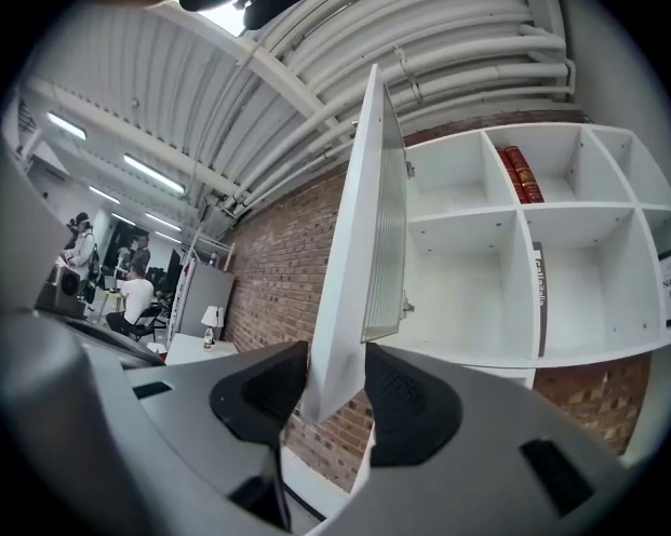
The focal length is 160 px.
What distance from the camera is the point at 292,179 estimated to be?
1553 mm

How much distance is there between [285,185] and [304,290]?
131.9 cm

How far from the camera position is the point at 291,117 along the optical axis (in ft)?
3.961

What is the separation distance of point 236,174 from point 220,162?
290 mm

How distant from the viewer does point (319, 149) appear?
3.814 ft

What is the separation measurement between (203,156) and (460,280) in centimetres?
308.2

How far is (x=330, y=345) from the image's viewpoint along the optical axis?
0.299ft

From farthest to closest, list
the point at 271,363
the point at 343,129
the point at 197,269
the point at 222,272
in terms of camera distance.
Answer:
1. the point at 222,272
2. the point at 197,269
3. the point at 343,129
4. the point at 271,363

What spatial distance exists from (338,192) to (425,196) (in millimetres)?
709

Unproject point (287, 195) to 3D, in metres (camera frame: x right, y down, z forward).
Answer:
(-0.567, -0.866, 1.808)

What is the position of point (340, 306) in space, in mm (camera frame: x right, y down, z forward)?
(3, 23, 98)

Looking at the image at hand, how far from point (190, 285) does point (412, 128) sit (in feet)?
8.238

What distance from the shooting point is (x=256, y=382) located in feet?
0.177

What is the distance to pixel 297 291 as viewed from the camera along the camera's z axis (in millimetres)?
1094

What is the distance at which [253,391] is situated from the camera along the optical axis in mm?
52

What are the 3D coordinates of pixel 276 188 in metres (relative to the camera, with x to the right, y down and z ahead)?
(-0.668, -0.888, 1.668)

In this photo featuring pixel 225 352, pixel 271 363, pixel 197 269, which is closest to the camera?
pixel 271 363

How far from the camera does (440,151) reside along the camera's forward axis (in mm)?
433

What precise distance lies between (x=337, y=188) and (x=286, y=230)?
61.5cm

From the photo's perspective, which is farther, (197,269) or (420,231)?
(197,269)

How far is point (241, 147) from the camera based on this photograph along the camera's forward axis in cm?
158.7

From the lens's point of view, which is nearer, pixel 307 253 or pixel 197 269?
pixel 307 253

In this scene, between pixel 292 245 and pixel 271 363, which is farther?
pixel 292 245
